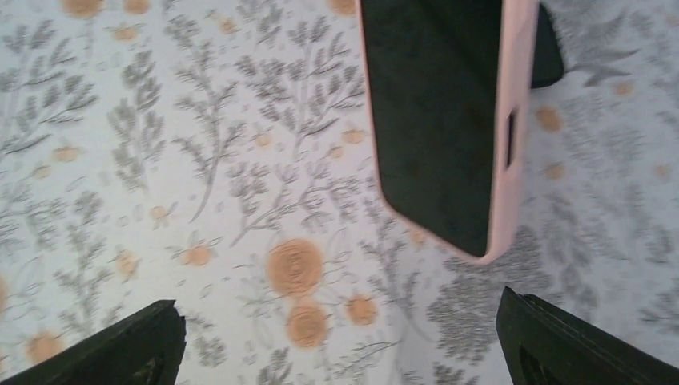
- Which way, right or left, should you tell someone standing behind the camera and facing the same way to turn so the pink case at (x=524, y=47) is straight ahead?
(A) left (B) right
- B
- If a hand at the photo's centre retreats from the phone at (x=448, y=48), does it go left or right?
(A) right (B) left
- B
